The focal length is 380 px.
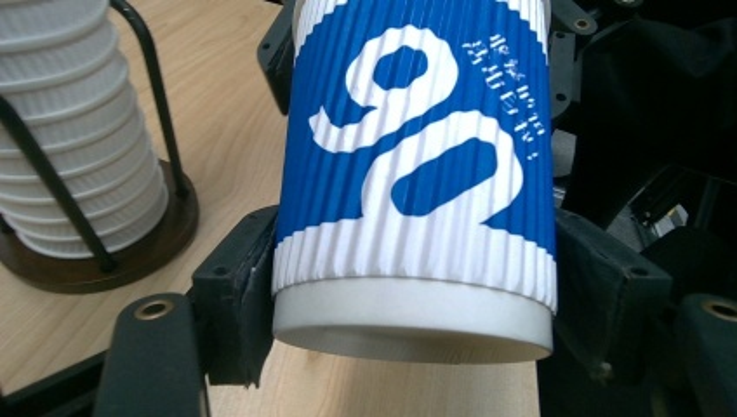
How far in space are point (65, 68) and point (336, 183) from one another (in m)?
0.15

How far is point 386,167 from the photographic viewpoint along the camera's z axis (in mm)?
61

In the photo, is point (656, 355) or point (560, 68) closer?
point (656, 355)

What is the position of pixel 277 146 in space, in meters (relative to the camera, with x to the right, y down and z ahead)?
(-0.078, -0.052, 0.318)

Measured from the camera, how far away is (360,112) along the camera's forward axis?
6.4 cm

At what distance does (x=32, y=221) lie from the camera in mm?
184

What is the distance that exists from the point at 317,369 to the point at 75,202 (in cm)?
14.2

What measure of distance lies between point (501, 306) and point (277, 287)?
38 millimetres

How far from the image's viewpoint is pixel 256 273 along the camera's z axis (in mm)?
72

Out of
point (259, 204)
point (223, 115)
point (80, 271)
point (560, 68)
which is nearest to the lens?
point (560, 68)

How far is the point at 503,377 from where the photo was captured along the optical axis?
0.21m

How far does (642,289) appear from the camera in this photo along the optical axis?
0.06m

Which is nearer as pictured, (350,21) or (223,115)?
(350,21)

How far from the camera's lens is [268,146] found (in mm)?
316

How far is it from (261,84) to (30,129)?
24.9 centimetres

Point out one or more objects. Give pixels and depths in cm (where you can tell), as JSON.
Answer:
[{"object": "black wire holder", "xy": [113, 252]}, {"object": "cup", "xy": [418, 174], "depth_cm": 6.0}]

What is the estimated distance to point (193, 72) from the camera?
0.37 m

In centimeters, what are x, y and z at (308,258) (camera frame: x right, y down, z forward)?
(-1.0, 0.8, 6.3)
